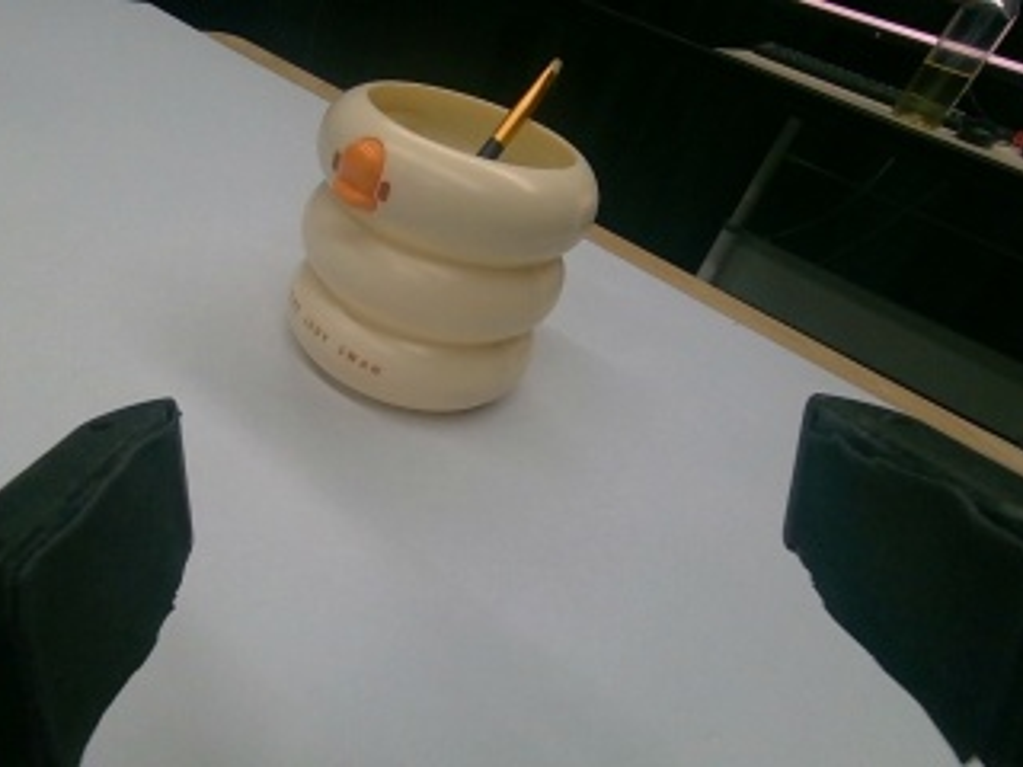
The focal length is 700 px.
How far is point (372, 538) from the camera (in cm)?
21.4
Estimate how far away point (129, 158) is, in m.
0.374
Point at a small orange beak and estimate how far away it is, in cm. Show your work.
Position in the image: (359, 186)
Edge pixels: (361, 139), (361, 206)
Apparent span = 206 - 139 = 67 px
Physical span ≈ 2.0 cm
Depth = focal length · physical span / apparent span = 700 · 2.0 / 67 = 20.9 cm
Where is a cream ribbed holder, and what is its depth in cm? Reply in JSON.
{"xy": [439, 228], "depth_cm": 21.9}
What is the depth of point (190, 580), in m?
0.184
